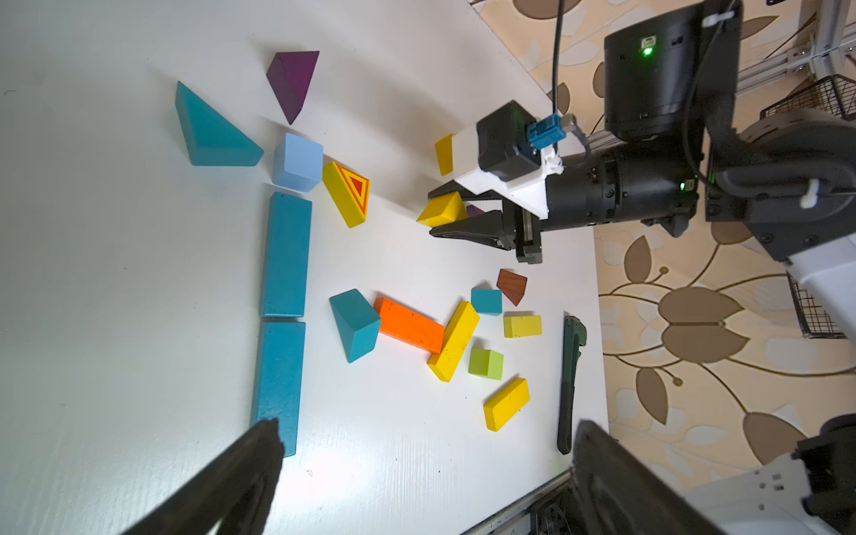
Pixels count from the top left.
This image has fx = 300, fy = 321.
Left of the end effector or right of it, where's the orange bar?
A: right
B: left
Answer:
B: left
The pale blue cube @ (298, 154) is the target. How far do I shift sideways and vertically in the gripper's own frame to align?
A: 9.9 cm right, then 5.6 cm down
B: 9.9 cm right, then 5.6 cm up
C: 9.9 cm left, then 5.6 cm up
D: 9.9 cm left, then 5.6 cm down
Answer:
C: 9.9 cm left, then 5.6 cm up
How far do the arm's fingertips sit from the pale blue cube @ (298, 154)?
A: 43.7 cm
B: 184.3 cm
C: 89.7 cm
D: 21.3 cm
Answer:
D: 21.3 cm
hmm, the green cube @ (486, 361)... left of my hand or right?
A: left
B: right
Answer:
B: right
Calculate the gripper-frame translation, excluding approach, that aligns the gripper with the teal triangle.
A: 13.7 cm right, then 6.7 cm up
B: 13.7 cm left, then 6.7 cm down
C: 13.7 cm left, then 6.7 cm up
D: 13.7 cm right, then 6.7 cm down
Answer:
C: 13.7 cm left, then 6.7 cm up
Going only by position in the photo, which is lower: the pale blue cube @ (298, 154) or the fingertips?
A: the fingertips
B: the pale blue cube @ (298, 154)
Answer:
A: the fingertips
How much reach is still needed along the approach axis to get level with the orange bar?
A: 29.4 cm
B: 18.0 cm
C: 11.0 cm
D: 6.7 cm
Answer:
B: 18.0 cm
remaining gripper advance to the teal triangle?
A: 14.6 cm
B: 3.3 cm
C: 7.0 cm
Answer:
A: 14.6 cm
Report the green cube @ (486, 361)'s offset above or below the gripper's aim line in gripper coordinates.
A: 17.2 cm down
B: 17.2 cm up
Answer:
A: 17.2 cm down
